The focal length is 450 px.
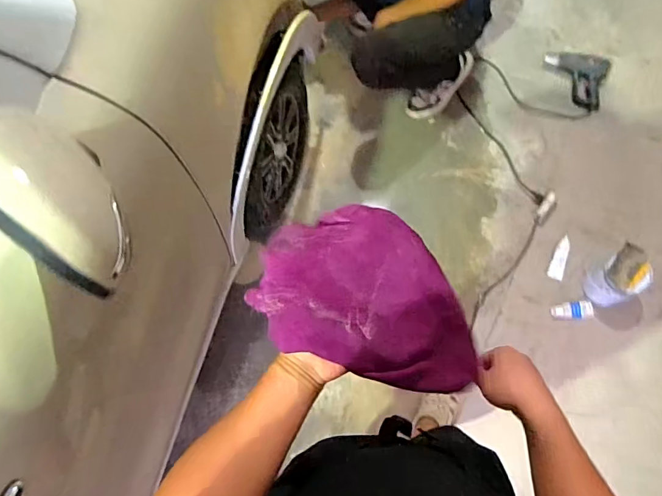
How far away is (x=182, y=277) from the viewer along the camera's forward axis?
993 millimetres

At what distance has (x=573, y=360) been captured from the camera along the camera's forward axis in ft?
4.341

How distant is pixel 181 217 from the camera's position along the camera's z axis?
0.924 m

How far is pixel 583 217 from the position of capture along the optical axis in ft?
4.745

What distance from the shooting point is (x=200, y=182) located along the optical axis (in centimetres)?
92.5

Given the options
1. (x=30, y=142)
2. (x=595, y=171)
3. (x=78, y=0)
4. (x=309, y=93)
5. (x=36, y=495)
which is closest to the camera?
(x=30, y=142)

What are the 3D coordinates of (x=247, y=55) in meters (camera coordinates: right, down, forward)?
(-0.163, -0.384, 0.997)

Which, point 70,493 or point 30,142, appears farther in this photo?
point 70,493

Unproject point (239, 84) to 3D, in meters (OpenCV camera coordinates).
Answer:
(-0.178, -0.320, 0.976)

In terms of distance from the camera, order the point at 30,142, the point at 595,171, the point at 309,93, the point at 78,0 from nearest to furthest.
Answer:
the point at 30,142, the point at 78,0, the point at 595,171, the point at 309,93

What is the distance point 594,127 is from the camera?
156.8 cm

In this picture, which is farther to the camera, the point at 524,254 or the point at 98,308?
the point at 524,254

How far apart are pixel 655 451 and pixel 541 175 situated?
93.2cm

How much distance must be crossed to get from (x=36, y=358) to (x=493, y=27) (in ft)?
5.846

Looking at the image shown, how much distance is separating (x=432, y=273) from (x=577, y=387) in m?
1.073

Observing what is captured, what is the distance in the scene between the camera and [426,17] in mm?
1336

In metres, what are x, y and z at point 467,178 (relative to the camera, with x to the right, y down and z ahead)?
(0.477, -0.231, 1.578)

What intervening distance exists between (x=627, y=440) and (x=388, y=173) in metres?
1.142

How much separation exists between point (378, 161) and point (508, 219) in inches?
19.30

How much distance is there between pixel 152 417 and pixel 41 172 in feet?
2.277

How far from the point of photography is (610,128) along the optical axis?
1.557m

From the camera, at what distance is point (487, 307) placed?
1.406 meters

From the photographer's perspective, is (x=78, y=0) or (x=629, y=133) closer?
(x=78, y=0)
